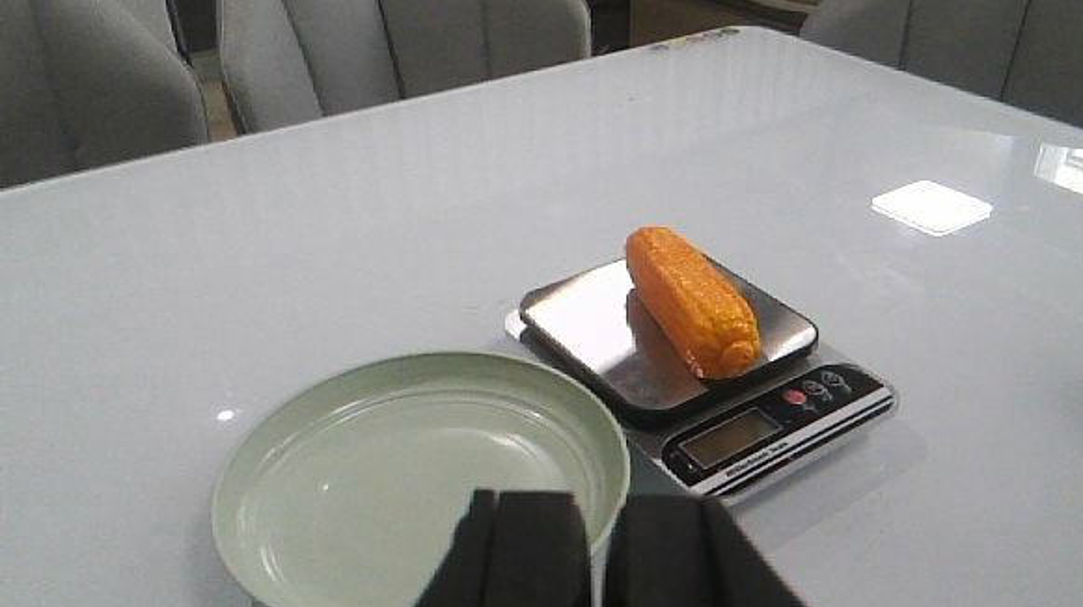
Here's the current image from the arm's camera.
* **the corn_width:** 4.4 centimeters
